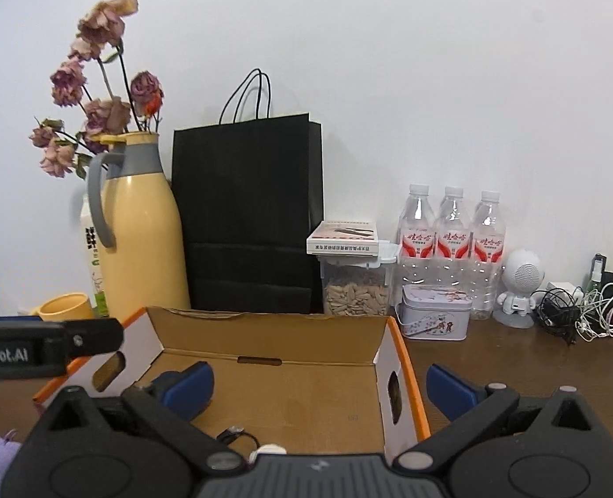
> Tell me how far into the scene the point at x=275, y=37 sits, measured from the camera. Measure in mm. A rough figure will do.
533 millimetres
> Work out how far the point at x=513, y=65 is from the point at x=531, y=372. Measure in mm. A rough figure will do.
530 millimetres
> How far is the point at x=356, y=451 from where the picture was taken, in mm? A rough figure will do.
251 millimetres
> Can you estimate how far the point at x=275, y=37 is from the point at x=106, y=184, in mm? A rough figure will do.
405 millimetres
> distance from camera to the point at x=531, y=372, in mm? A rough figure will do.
342 millimetres
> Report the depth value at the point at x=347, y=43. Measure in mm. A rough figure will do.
511 millimetres
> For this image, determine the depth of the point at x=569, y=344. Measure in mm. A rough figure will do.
397 millimetres
